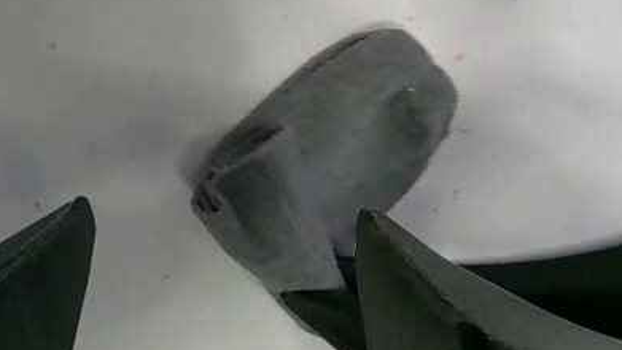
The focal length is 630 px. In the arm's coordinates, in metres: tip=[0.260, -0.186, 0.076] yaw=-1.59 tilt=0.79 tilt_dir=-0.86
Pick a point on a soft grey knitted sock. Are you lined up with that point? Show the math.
Soft grey knitted sock: pixel (347, 134)
Spot straight below the gripper: (102, 135)
Gap right in the picture ≈ 0.101 m
Gap up in the picture ≈ -0.019 m
Picture right, in the arm's axes = (cos(yaw), sin(yaw)) = (cos(-1.59), sin(-1.59)) = (-0.019, -1.000)
Picture up, in the arm's axes = (-sin(yaw), cos(yaw)) = (1.000, -0.019)
Move = gap right * picture right + gap up * picture up = 0.101 * (-0.019, -1.000) + (-0.019) * (1.000, -0.019) = (-0.021, -0.101) m
Target = tip + move = (0.260, -0.186) + (-0.021, -0.101) = (0.239, -0.287) m
Distance to move = sqrt((-0.021)^2 + (-0.101)^2) = 0.103 m
Lined up (within 0.02 m)? 0.103 >= 0.02, so no
